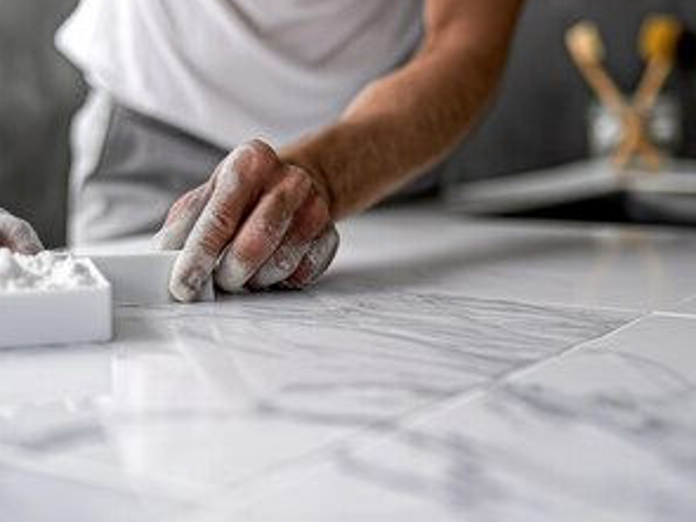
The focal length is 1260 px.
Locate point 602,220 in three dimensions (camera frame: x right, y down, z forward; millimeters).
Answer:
(408, -64, 2002)

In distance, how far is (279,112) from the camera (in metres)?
1.68

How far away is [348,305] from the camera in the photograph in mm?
985

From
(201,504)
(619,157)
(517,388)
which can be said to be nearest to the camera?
(201,504)

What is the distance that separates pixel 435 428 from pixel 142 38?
115 cm

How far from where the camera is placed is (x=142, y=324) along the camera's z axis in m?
0.90

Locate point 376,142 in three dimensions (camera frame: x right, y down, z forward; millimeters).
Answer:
(29, -119, 1263)

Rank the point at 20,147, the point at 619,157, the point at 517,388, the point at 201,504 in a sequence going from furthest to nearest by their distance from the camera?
the point at 20,147, the point at 619,157, the point at 517,388, the point at 201,504

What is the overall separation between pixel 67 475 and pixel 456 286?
56 centimetres

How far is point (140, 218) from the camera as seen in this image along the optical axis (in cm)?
173

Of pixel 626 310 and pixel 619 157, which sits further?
pixel 619 157

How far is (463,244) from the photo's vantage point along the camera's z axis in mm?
1364

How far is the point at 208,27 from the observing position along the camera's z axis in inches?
64.6

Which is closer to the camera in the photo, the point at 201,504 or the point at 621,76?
the point at 201,504

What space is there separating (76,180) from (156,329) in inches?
38.3

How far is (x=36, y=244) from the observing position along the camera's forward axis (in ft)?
3.13

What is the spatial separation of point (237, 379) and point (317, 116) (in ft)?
3.25

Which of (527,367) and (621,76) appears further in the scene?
(621,76)

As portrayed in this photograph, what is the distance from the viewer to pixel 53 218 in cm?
311

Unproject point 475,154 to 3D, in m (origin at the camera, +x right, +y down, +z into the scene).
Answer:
(0.27, -0.22, 2.62)

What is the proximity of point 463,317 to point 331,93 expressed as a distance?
0.81 m

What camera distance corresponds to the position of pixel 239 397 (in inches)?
27.4

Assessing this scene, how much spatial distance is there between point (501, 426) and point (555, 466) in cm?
6
